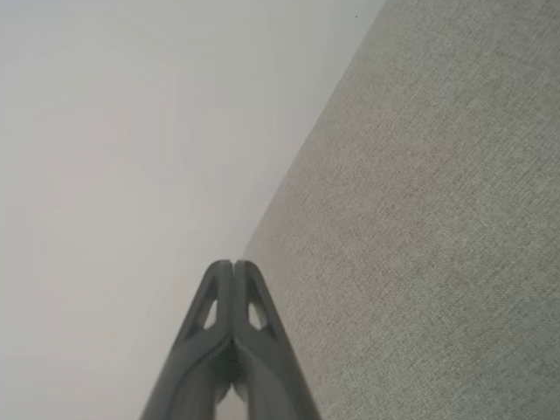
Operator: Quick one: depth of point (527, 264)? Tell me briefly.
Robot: Depth: 17.2 cm.
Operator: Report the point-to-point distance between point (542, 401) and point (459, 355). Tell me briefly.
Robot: Roughly 3.6 cm.
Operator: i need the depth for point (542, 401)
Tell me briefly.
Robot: It's roughly 15.5 cm from the lens.
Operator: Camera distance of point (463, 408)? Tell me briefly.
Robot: About 18.0 cm from the camera.
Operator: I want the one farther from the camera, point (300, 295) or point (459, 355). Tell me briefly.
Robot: Point (300, 295), it's more distant.
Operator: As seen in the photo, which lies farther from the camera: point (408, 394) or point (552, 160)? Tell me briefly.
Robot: Point (408, 394) is the farther one.
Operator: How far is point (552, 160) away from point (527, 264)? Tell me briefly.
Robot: 4.1 cm or so.
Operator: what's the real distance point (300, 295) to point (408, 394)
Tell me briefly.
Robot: About 12.3 cm, straight-line.
